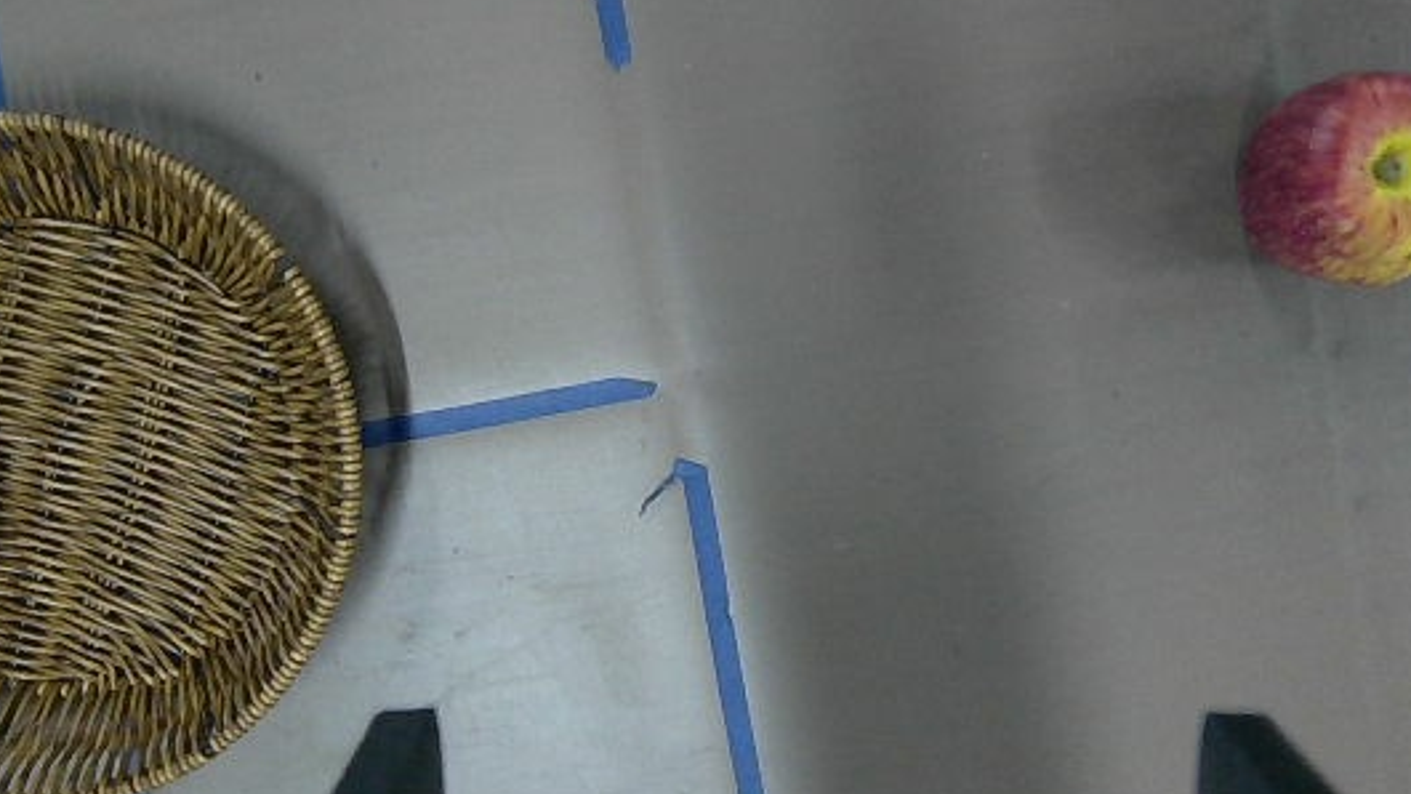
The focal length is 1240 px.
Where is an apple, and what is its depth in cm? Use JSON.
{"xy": [1361, 174], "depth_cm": 39.8}
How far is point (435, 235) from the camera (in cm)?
46.7
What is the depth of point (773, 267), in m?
0.466
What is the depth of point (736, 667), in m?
0.479
